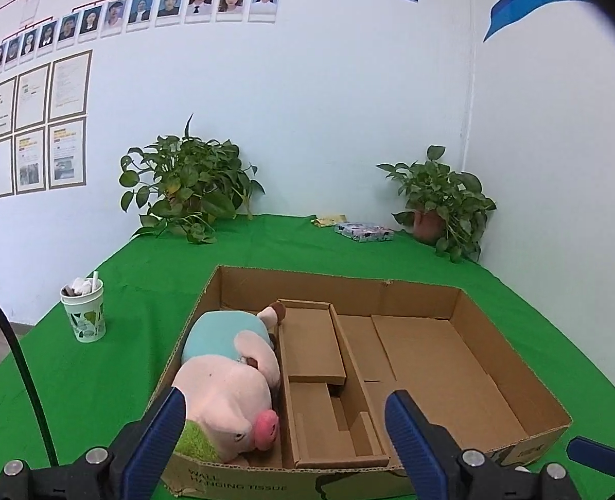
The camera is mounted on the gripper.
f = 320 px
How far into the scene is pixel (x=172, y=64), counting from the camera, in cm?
104.1 cm, roughly.
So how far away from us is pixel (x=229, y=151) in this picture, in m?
That's 1.085 m.
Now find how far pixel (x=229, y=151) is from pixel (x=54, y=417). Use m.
Roughly 1.008 m.
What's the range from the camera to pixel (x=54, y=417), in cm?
I'd estimate 23.5 cm.
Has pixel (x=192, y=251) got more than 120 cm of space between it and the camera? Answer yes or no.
no
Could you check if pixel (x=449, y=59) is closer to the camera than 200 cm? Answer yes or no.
yes
